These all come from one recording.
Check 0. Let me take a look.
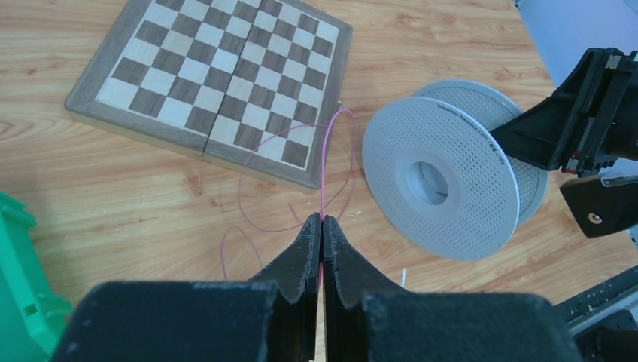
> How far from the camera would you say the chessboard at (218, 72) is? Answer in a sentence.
The distance between the lens and the chessboard at (218, 72) is 0.403 m.
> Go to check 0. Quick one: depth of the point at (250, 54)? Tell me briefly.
The point at (250, 54) is at a depth of 0.430 m.
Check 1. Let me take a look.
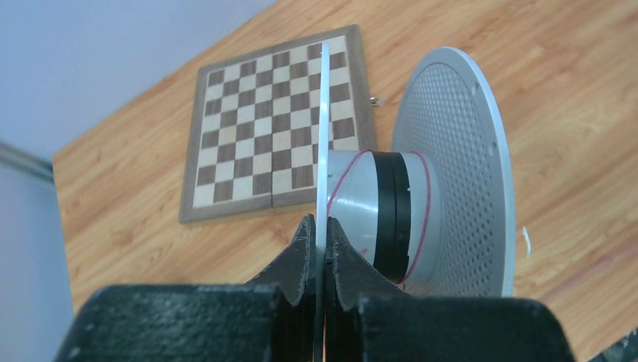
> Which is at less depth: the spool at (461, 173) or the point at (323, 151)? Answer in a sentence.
Weighing the spool at (461, 173) against the point at (323, 151) for camera distance, the nearer is the point at (323, 151).
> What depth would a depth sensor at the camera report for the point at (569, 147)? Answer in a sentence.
The range from the camera to the point at (569, 147) is 0.375 m.
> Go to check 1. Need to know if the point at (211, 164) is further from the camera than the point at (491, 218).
Yes.
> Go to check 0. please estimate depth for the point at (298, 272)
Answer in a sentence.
Relative to the camera, the point at (298, 272) sits at a depth of 0.084 m.
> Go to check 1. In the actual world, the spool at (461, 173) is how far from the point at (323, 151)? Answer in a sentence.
Between the spool at (461, 173) and the point at (323, 151), the distance is 0.065 m.
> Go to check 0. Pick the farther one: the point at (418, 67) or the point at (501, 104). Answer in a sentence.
Of the two, the point at (418, 67) and the point at (501, 104), the farther is the point at (418, 67).
